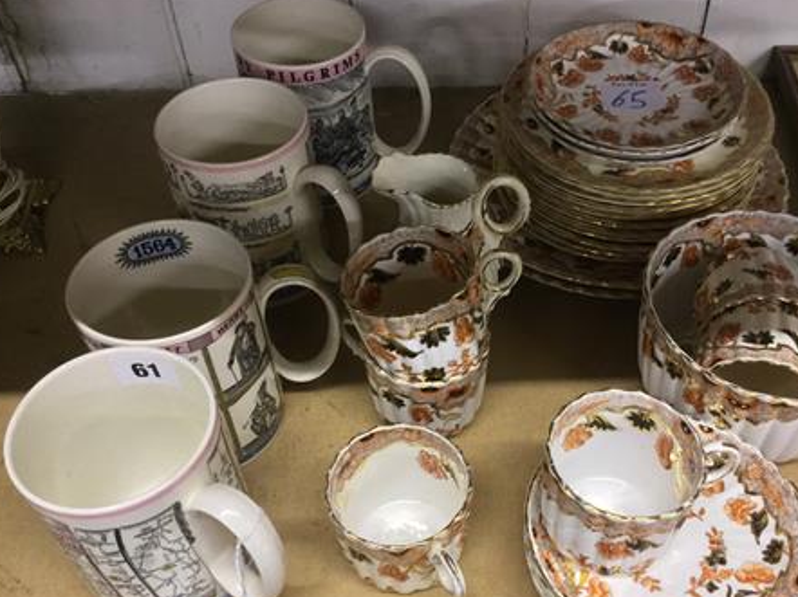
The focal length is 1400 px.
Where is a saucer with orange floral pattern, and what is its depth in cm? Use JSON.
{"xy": [688, 581], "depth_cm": 67.1}
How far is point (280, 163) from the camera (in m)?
0.717
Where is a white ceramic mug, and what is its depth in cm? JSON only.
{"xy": [141, 486], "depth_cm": 69.1}
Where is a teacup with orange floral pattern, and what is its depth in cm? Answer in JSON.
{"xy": [625, 477], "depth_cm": 70.1}
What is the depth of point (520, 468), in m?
0.730
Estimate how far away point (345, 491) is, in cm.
68.9
